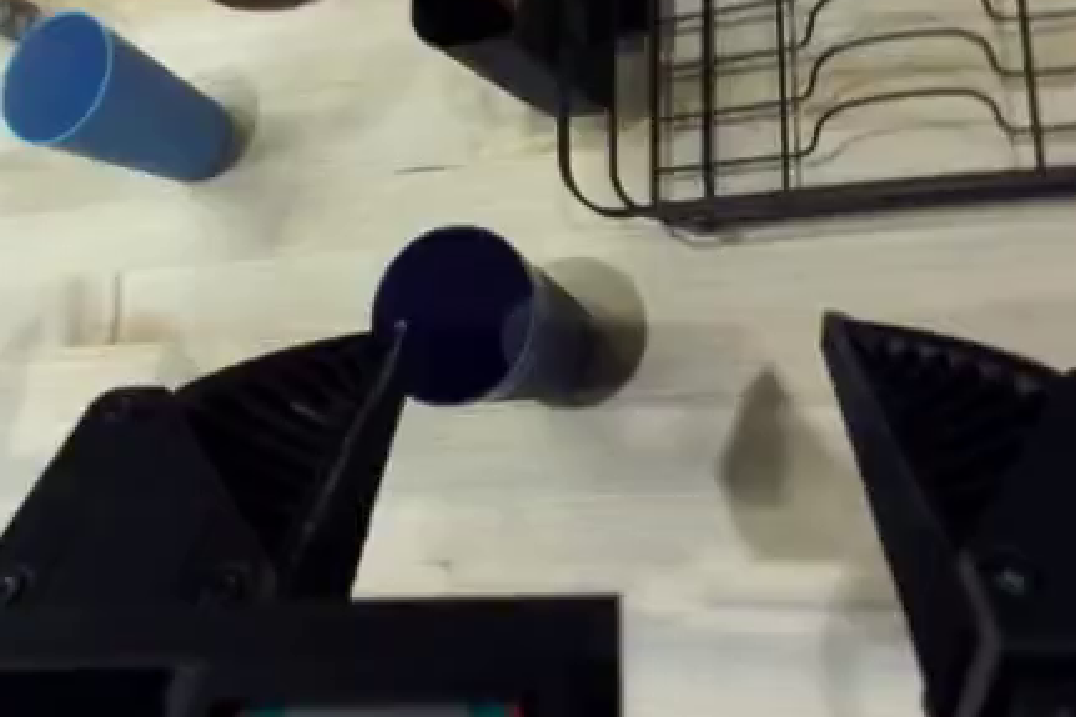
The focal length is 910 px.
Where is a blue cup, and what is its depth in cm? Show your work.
Pixel: (141, 121)
Edges: (107, 160), (136, 49)
Apparent size = √((136 − 107)² + (160 − 49)²) = 115 px
Actual size ≈ 6.3 cm
Depth = focal length × actual size ÷ apparent size = 910 × 6.3 ÷ 115 = 49.9 cm
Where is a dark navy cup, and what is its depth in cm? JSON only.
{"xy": [440, 303], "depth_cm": 39.1}
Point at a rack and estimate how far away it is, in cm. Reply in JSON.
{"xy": [952, 38], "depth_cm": 43.4}
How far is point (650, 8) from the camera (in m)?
0.467
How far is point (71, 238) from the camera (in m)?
0.594
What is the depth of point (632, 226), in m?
0.469
